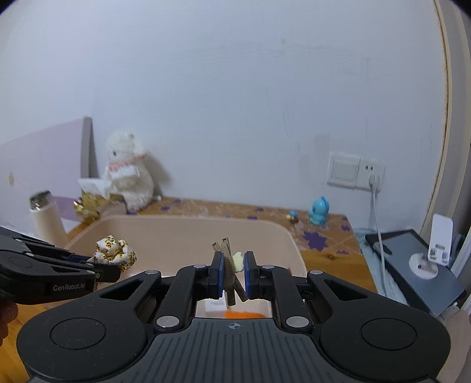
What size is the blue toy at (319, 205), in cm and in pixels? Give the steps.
True size ≈ 7.3 cm
Endpoints: (314, 224), (322, 196)
Size in pixels = √((322 - 314)² + (224 - 196)²) = 29 px
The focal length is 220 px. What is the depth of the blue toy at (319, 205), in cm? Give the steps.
Depth = focal length × true size / size in pixels = 220 × 7.3 / 29 = 55.4 cm
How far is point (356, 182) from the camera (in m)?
0.542
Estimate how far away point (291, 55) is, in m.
0.444
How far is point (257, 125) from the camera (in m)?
0.542
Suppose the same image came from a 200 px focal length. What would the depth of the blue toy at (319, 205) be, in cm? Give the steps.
Depth = focal length × true size / size in pixels = 200 × 7.3 / 29 = 50.3 cm
